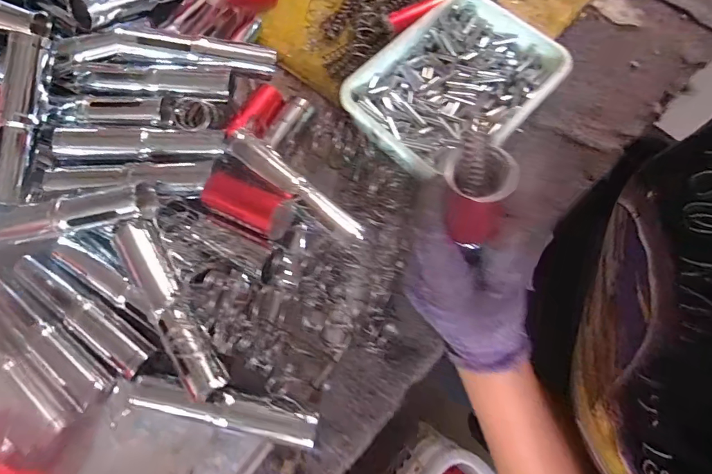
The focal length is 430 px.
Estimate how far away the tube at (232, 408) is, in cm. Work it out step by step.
Edge pixels: (124, 385), (316, 432)
Actual span ≈ 13.6 cm
Span in the image = √((316 - 124)² + (432 - 385)²) = 198 px
Distance from the camera = focal length · actual span / span in the image = 430 · 13.6 / 198 = 29.5 cm
